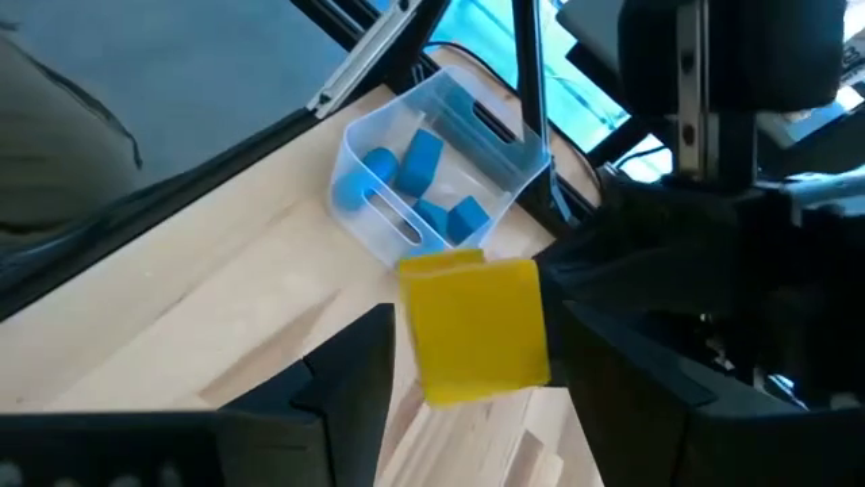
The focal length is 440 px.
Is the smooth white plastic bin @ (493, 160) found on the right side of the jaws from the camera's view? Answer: yes
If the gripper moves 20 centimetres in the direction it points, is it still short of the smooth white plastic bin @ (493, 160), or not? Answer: yes
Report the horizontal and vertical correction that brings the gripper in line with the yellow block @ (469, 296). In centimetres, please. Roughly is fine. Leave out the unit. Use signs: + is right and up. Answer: [+0, +1]
